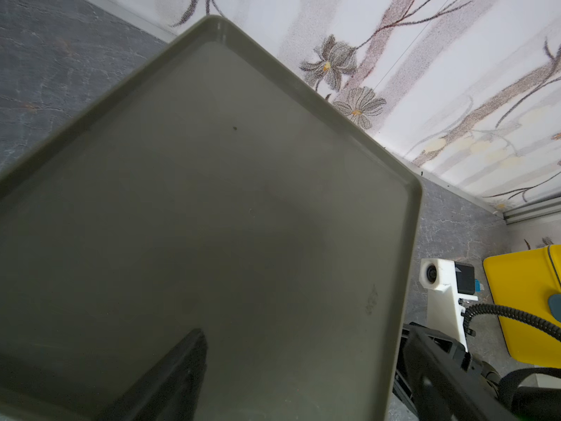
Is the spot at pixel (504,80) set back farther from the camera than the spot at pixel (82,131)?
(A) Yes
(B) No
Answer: (A)
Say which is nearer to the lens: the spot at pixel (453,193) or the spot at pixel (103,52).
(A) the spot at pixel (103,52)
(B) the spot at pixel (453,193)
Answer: (A)
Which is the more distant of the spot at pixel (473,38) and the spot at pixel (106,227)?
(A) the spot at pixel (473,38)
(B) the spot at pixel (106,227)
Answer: (A)
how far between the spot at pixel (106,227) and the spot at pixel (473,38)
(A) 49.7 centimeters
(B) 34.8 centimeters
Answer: (A)
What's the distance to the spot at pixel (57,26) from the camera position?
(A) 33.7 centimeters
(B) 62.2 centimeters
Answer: (A)
